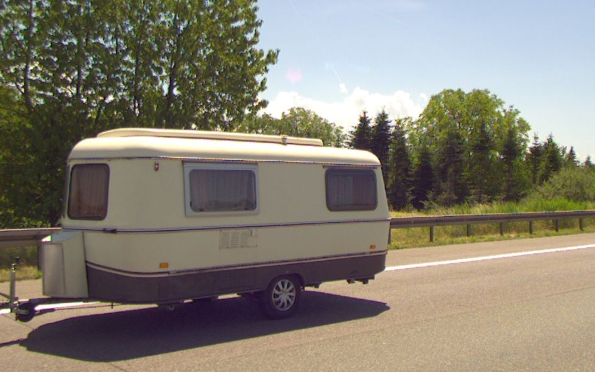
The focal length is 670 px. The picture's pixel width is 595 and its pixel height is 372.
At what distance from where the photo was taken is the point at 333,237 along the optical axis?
27.4 ft

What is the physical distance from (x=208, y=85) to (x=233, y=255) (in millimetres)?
14571

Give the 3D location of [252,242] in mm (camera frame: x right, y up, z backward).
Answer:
(-513, -614, -7547)

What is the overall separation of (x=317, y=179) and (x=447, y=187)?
49.0 m

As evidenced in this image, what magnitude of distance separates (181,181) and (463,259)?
9.69 metres

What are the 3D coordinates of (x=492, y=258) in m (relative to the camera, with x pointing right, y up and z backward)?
(4.32, -1.54, -14.99)

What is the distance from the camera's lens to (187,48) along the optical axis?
17.1m

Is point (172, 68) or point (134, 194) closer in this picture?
point (134, 194)

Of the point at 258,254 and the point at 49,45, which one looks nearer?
the point at 258,254

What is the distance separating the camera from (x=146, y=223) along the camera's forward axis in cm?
715

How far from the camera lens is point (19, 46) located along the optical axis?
50.0 feet

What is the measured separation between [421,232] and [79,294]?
16919 mm

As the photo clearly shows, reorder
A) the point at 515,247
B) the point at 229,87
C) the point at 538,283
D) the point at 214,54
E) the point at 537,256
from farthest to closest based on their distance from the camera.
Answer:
1. the point at 214,54
2. the point at 229,87
3. the point at 515,247
4. the point at 537,256
5. the point at 538,283

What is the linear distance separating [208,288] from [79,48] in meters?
10.5

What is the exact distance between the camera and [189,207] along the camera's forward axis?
23.0 ft

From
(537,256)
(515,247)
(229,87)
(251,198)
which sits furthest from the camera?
(229,87)

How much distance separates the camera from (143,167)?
7339mm

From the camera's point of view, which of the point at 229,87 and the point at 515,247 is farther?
the point at 229,87

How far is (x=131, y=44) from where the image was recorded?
16730 millimetres

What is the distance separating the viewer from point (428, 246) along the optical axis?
1815 centimetres

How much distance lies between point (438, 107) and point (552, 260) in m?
52.5

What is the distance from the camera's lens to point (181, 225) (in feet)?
23.0

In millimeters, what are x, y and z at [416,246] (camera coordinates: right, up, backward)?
(3223, -1564, -18236)
